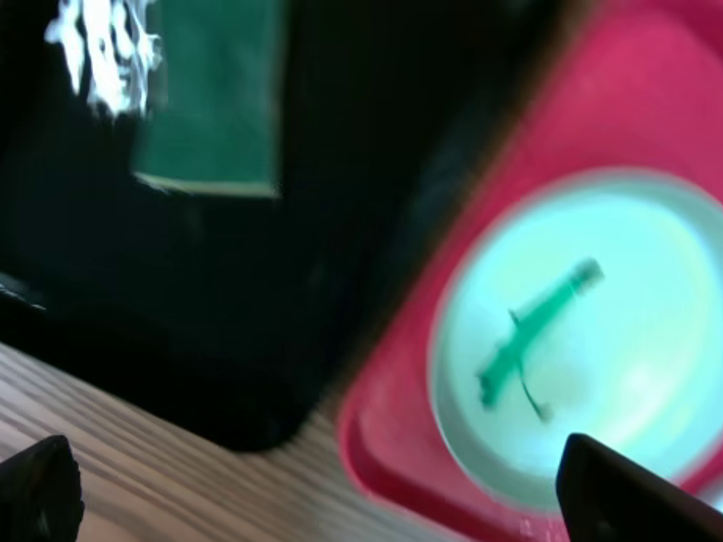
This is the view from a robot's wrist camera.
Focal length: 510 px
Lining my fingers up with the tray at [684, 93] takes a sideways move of 0.18 m right.
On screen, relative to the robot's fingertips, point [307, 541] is lower.
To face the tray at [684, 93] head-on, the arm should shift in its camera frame up.
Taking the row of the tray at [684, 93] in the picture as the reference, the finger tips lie below it.
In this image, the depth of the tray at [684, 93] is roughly 0.25 m.
